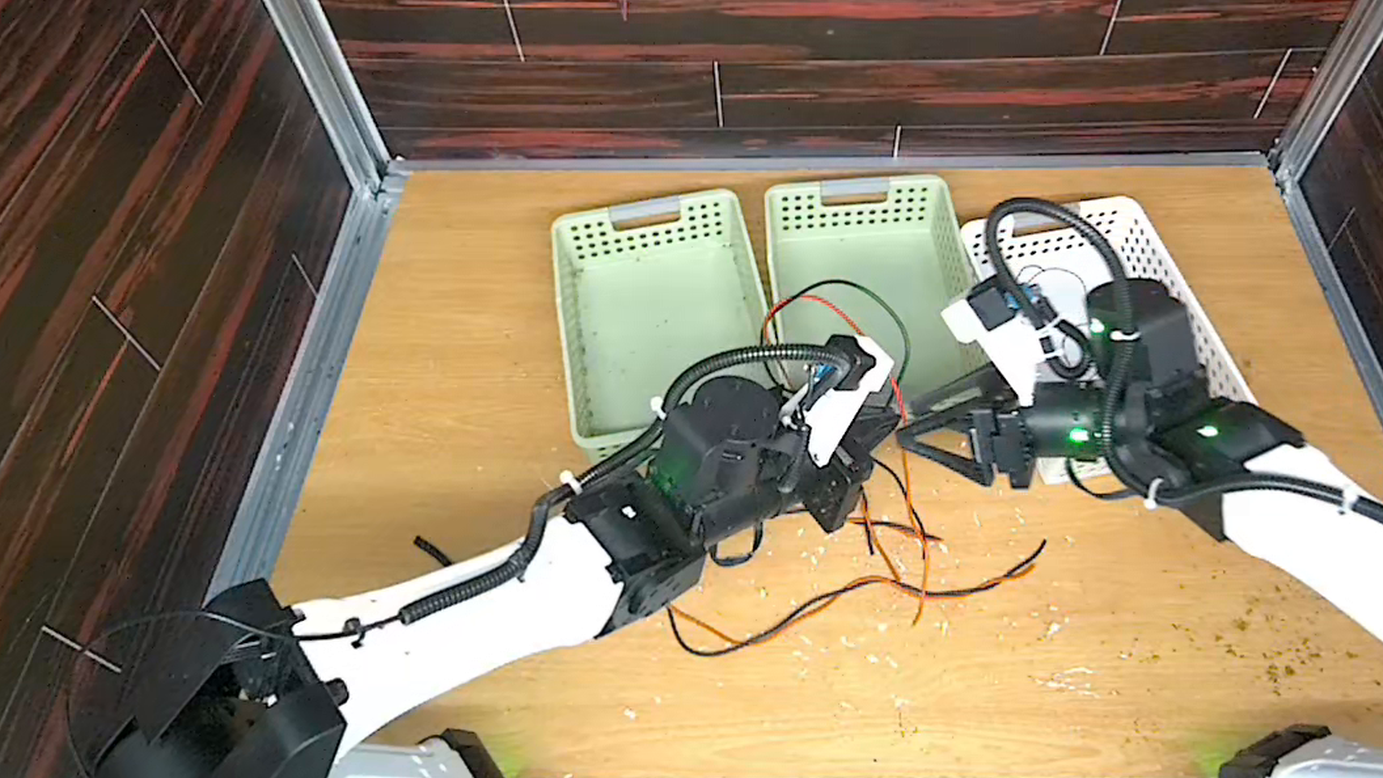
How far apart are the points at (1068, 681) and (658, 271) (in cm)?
59.7
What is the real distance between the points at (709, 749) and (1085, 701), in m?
0.32
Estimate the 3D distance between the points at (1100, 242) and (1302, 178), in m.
0.82
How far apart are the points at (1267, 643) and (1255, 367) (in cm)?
29.8
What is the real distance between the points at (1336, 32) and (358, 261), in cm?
118.5
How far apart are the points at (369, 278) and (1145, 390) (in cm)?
87.6
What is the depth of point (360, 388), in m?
1.03
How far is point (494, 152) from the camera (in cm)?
125.3
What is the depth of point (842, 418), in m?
0.68
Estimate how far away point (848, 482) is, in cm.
67.3
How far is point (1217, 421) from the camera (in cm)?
62.2
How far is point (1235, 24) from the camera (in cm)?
109.5
